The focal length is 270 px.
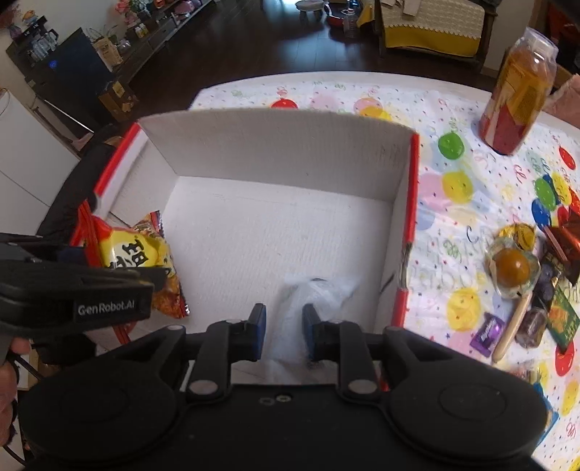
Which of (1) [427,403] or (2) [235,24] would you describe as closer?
(1) [427,403]

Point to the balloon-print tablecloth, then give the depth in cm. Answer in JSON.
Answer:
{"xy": [460, 225], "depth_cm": 24.7}

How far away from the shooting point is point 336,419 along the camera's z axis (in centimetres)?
4.7

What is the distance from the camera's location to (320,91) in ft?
1.169

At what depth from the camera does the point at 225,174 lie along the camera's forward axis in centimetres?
30.9

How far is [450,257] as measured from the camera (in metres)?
0.239

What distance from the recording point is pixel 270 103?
36.3cm

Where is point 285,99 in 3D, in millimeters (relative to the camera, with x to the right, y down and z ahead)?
(1, -218, 361)

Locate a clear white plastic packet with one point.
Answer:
(315,300)

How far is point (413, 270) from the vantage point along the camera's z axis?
24.2 centimetres

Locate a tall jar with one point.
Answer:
(518, 94)

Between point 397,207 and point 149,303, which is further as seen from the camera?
point 397,207

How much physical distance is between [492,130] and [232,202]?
0.355 metres

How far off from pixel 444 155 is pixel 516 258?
15.5 centimetres

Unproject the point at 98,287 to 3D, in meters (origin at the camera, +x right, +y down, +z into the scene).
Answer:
(-0.077, 0.017, 0.092)

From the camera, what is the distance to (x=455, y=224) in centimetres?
24.9

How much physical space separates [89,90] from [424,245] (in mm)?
2254

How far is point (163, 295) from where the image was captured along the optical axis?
0.205 metres

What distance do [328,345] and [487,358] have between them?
0.731 ft

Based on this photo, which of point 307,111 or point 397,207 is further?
point 397,207
